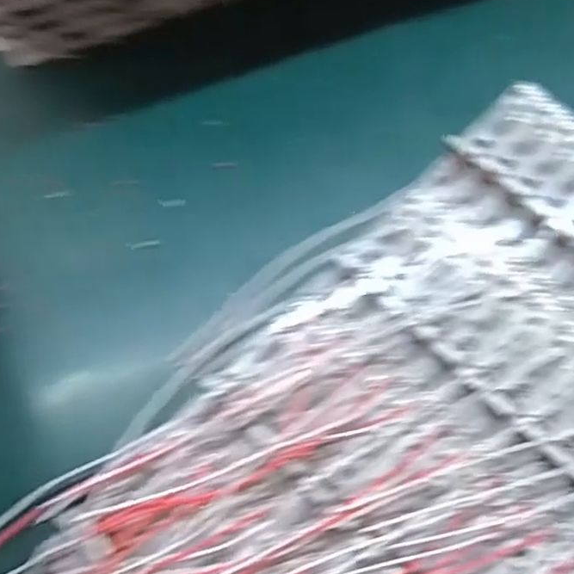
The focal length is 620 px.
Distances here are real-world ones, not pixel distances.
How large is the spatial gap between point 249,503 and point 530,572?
0.118 m

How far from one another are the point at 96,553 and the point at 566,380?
20.2cm

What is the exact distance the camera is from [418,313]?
26.3 centimetres

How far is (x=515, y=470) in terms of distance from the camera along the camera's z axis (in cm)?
23.6

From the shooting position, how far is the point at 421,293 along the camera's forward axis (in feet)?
0.883

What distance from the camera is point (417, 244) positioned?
0.278m

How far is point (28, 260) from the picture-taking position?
1.144 ft

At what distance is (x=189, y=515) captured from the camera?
0.266 meters

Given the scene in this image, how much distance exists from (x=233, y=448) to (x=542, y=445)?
13.0 centimetres

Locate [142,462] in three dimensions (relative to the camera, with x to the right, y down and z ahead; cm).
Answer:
(-5.8, 7.6, 27.9)

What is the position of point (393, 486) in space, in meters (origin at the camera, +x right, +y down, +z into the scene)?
(0.043, 0.080, 0.238)

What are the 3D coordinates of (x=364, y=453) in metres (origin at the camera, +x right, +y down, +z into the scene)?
(0.033, 0.069, 0.250)

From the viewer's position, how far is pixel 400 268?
276mm

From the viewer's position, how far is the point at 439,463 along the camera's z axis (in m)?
0.247

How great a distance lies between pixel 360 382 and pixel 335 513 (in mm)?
55

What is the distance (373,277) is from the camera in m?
0.278
